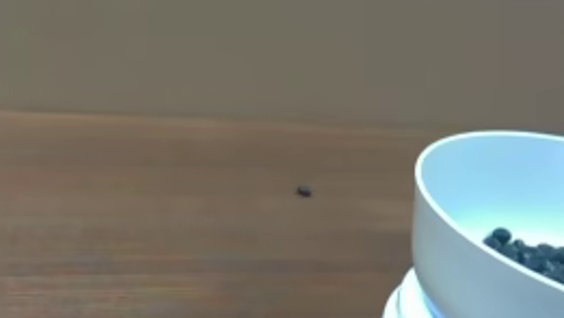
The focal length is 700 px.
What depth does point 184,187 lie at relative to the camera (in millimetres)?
510

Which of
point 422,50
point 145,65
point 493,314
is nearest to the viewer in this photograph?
point 493,314

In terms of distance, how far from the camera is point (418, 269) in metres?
0.347

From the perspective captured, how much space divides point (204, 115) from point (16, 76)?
0.168 m

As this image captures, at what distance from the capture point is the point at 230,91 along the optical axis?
0.631 m

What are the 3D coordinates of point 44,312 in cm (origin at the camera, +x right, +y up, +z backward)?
(-12.8, -8.3, -35.9)

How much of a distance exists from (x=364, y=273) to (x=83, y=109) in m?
0.297

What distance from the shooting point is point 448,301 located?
321 mm

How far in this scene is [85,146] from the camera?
542 mm

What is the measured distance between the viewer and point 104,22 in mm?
577

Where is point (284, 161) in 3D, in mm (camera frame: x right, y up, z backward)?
(-1, -2, -574)

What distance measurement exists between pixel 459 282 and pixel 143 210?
0.769ft

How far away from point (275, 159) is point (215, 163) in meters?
0.051

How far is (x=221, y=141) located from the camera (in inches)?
23.22

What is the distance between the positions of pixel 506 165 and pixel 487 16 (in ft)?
0.905

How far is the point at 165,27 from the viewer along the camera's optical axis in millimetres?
591

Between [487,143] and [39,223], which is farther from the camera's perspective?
[39,223]

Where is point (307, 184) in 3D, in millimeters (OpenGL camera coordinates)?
(17, -20, -546)

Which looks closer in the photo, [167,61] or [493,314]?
[493,314]

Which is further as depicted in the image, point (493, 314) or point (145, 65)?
point (145, 65)

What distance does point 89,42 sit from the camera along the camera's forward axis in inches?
22.88

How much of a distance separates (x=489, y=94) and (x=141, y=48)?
32.2 centimetres

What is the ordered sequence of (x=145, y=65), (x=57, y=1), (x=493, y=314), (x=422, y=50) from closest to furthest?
(x=493, y=314)
(x=57, y=1)
(x=145, y=65)
(x=422, y=50)
